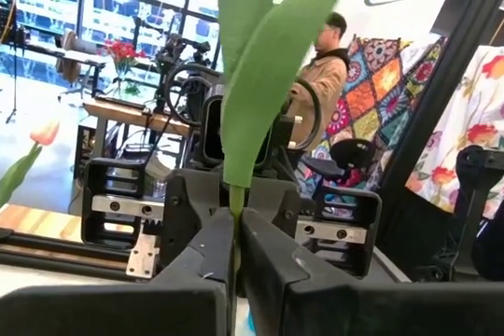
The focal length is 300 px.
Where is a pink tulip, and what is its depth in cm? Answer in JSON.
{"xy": [44, 134], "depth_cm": 40.0}
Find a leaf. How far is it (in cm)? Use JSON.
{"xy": [276, 48], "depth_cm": 8.2}
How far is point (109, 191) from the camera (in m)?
0.202
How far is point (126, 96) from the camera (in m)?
2.024
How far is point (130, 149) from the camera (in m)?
2.646
